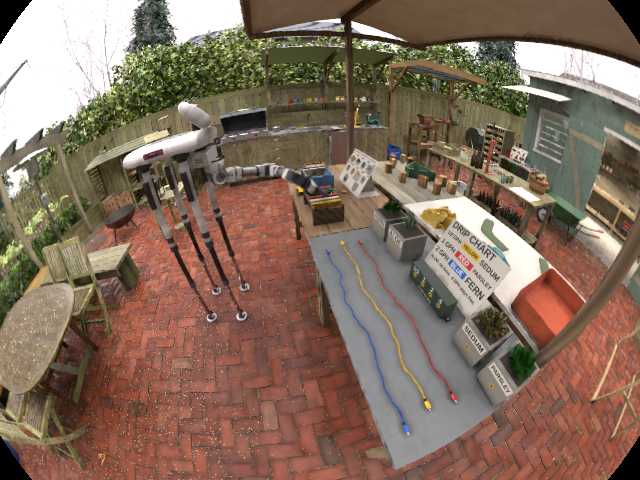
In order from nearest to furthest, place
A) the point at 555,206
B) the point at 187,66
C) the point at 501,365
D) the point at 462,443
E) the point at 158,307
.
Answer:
the point at 501,365 < the point at 462,443 < the point at 158,307 < the point at 555,206 < the point at 187,66

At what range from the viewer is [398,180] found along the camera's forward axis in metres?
1.87

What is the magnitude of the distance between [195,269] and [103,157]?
4073 mm

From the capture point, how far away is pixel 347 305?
2.757 ft

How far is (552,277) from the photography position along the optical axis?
0.73 meters

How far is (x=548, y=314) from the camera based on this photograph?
24.70 inches

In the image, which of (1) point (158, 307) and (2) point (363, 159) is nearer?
(2) point (363, 159)

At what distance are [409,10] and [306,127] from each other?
11.386 ft

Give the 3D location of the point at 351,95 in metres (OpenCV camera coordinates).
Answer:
(0.296, -1.358, 1.811)

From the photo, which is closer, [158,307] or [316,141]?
[158,307]

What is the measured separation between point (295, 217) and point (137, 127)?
439.0cm

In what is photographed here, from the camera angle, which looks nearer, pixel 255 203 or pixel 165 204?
pixel 255 203

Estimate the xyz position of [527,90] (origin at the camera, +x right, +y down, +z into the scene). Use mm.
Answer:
(3762, -2710, 2178)

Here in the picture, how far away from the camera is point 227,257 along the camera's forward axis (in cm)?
239.8

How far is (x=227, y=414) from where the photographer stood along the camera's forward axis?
3.524ft

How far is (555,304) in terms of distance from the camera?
65.5cm

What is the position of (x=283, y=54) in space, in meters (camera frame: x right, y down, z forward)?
(-0.641, -3.258, 2.997)

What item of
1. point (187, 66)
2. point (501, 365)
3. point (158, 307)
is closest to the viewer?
point (501, 365)

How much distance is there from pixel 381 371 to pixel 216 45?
273.50 inches

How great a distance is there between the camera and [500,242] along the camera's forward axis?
1082 millimetres

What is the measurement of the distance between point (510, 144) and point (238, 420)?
6183 millimetres

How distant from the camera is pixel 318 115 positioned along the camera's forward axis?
13.995 feet

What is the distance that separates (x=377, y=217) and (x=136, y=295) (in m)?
2.57
